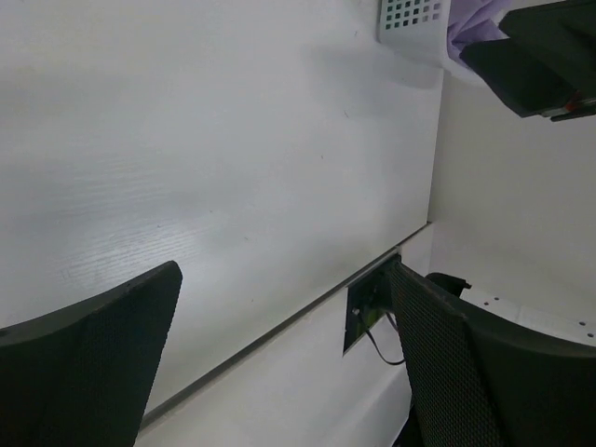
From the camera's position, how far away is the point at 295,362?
19.01 inches

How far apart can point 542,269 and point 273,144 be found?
0.655 metres

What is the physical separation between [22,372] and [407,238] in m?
0.733

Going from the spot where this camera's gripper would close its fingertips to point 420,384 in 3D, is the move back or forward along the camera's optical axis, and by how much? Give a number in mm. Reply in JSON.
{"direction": "back", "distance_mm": 38}

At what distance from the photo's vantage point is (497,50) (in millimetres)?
305

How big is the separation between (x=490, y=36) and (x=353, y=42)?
252 mm

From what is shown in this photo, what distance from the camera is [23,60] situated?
0.659 feet

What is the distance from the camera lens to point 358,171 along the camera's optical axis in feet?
1.743

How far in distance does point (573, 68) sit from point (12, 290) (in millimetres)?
379

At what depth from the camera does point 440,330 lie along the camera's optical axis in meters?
0.096

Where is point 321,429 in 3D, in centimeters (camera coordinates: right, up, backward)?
(3.9, -33.2, -59.5)

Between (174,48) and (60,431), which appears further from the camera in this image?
(174,48)

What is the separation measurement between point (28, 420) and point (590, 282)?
34.33 inches

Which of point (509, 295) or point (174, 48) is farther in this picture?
point (509, 295)

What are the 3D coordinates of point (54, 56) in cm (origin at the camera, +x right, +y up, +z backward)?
(-14.2, 10.0, -21.1)

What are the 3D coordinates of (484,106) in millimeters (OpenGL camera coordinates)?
(370, 238, -719)

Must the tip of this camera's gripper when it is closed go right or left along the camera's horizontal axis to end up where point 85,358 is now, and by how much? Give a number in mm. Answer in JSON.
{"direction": "left", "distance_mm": 43}

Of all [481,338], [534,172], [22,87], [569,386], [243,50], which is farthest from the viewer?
[534,172]

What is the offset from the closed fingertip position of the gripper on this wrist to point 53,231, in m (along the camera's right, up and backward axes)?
(-0.149, 0.014, -0.081)

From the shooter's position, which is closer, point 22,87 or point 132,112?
point 22,87

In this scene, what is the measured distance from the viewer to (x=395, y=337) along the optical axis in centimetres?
79.6

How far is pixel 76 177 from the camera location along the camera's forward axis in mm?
234

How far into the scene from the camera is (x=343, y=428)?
2.194 feet

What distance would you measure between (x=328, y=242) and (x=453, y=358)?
41.6 cm

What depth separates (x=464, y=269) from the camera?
2.738 feet

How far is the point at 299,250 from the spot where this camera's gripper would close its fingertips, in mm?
303

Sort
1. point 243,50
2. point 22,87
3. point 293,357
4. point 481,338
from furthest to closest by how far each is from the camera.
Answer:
1. point 293,357
2. point 243,50
3. point 22,87
4. point 481,338
